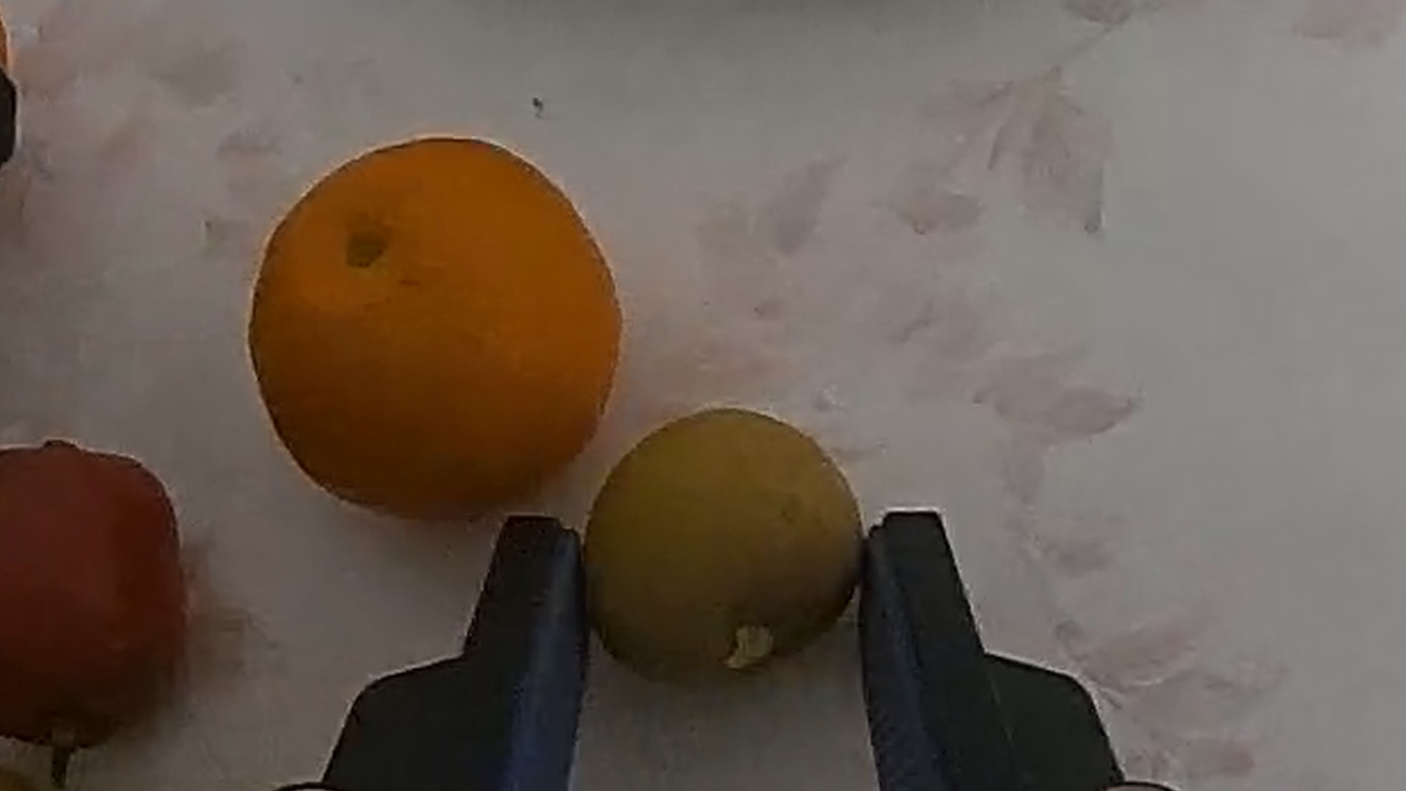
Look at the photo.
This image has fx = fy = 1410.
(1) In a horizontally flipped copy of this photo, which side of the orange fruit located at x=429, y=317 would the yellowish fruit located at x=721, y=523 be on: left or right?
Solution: Left.
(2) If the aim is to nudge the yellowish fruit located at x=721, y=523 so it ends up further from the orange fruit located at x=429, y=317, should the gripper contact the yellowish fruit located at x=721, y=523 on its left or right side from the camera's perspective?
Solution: Left.
